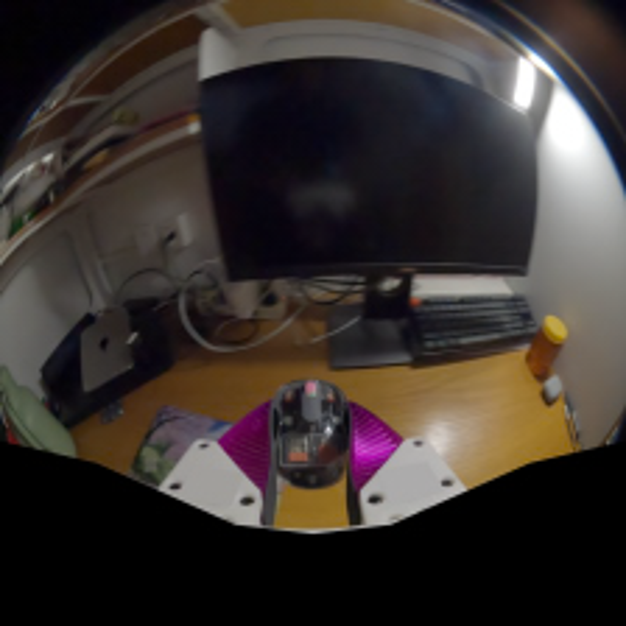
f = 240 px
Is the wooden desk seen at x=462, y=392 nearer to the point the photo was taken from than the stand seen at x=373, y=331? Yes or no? yes
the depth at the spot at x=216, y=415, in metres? It's 0.373 metres away.
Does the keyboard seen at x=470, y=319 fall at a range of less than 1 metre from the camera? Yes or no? yes
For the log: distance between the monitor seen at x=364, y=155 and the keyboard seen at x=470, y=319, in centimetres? roughly 37.8 centimetres
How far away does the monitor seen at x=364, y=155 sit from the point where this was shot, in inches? 10.2 inches or so.
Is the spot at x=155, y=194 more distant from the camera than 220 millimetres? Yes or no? yes
